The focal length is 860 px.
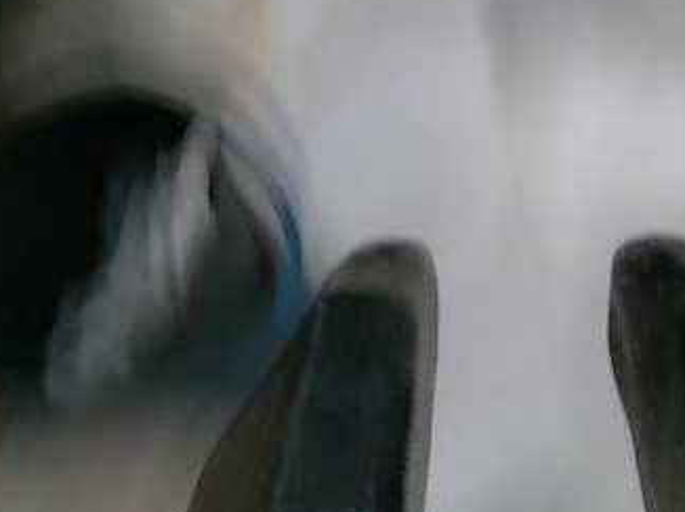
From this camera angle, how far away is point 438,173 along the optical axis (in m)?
0.870

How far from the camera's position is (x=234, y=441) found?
2.67 inches

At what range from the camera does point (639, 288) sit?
0.082 metres

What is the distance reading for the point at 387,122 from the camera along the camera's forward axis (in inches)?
36.15

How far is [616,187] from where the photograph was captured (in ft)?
2.606

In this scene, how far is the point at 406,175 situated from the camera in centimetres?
88.4

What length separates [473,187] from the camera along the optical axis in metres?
0.848

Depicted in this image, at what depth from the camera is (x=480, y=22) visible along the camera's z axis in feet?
3.024
